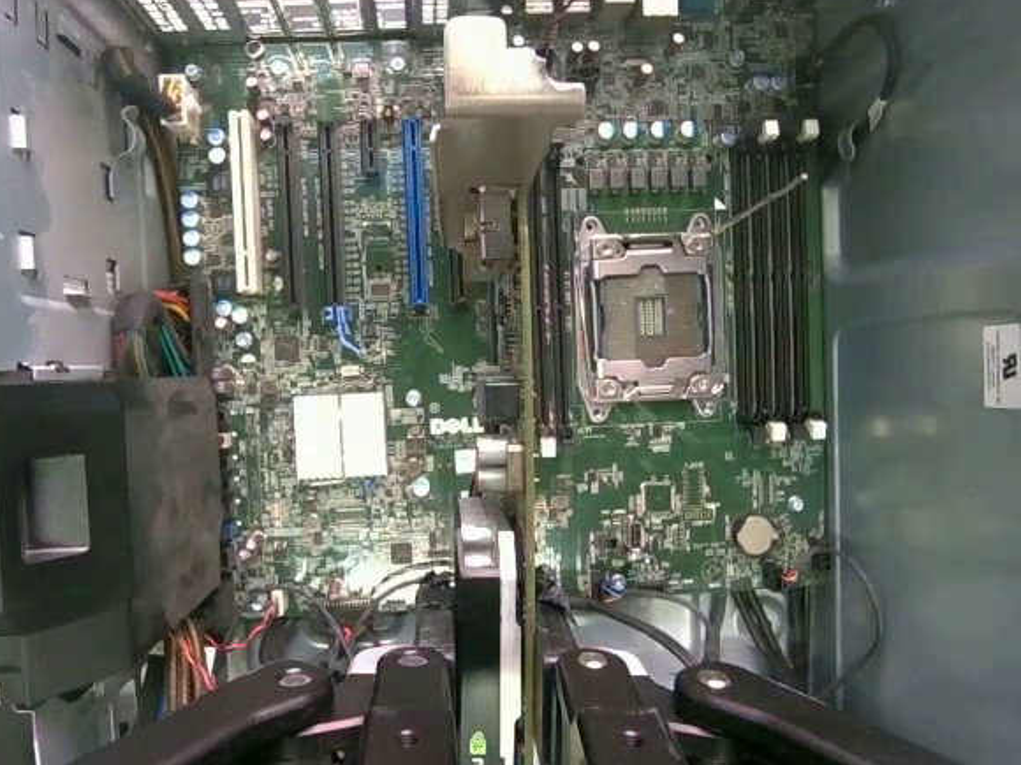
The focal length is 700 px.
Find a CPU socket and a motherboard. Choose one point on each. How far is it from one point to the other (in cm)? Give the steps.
CPU socket: at (652, 343), depth ≈ 34.8 cm
Motherboard: at (361, 343), depth ≈ 34.5 cm
Offset across the image ≈ 14.5 cm
Depth offset = 34.8 - 34.5 = 0.3 cm
Total distance = √(offset across the image² + depth offset²) = √(14.5² + 0.3²) = 14.5 cm
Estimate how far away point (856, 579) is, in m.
0.337
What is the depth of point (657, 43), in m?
0.344
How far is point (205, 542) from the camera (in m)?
0.302
